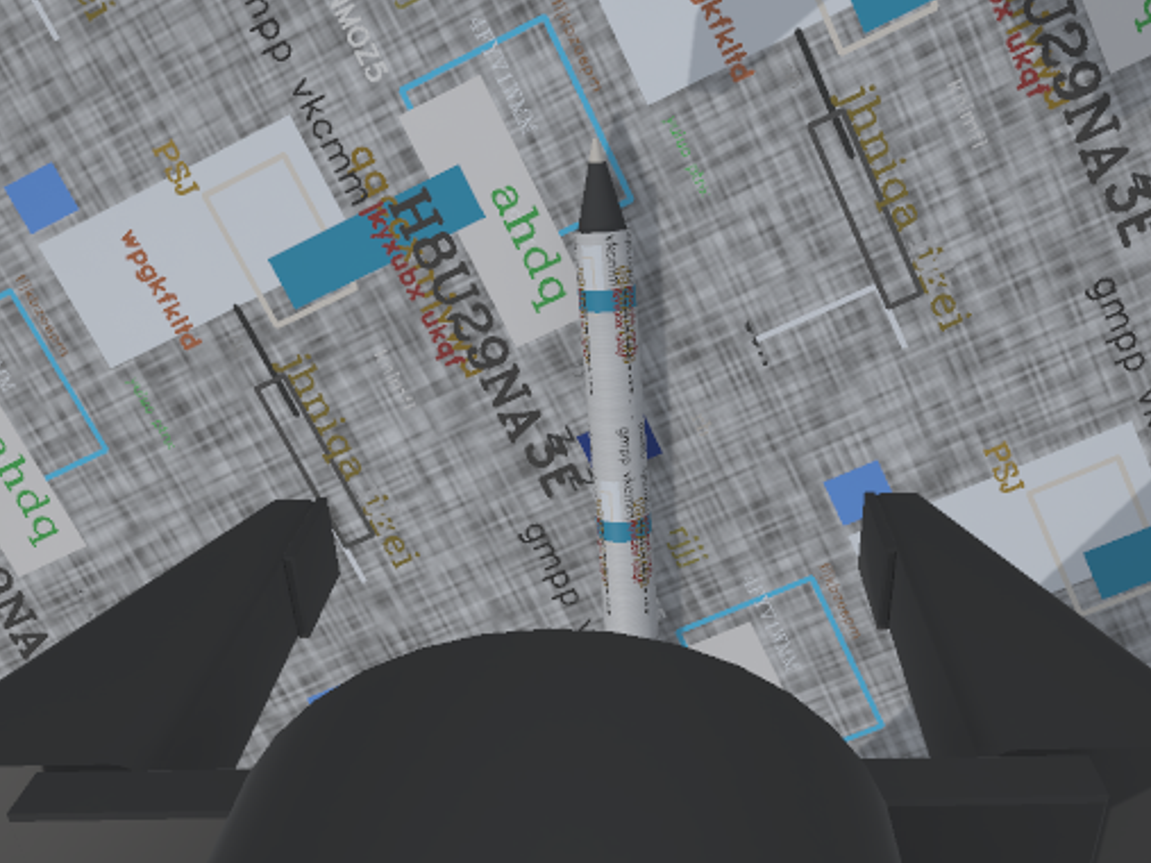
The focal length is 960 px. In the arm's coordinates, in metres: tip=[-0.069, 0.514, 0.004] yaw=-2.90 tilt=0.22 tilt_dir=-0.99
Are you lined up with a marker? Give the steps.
Marker: pixel (616, 405)
Spot straight below the gripper: (647, 381)
Offset right in the picture ≈ -0.006 m
Offset up in the picture ≈ -0.003 m
Picture right, in the arm's axes = (cos(yaw), sin(yaw)) = (cos(-2.90), sin(-2.90)) = (-0.971, -0.239)
Picture up, in the arm's axes = (-sin(yaw), cos(yaw)) = (0.239, -0.971)
Move = offset right × picture right + offset up × picture up = -0.006 × (-0.971, -0.239) + (-0.003) × (0.239, -0.971) = (0.005, 0.004) m
New position = tip + move = (-0.069, 0.514) + (0.005, 0.004) = (-0.064, 0.518) m
Distance to move = √(0.005² + 0.004²) = 0.006 m
Lined up (within 0.02 m)? 0.006 < 0.02, so yes
